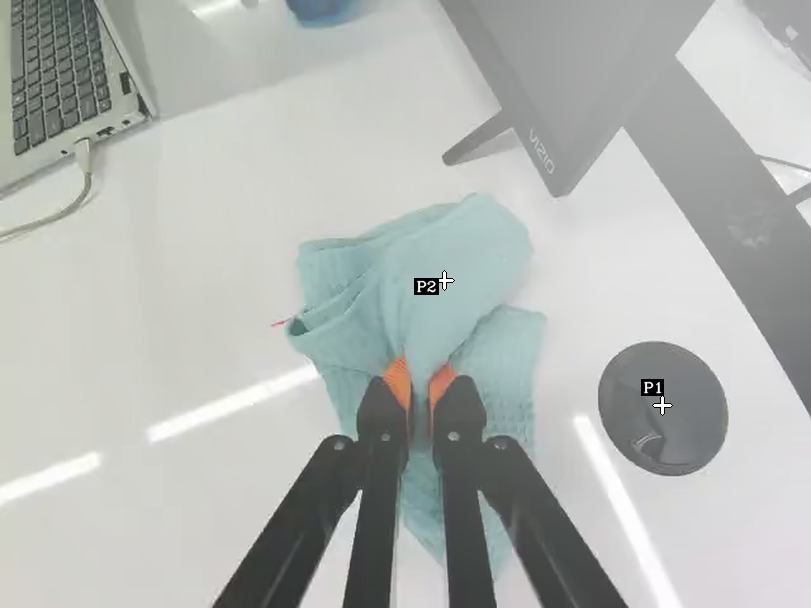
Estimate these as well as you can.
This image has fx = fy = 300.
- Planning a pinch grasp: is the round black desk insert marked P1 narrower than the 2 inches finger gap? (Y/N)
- N
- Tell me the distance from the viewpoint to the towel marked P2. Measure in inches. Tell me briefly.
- 6.8 inches from the camera.
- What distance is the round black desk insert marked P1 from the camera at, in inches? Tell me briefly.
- Approximately 8.2 inches.
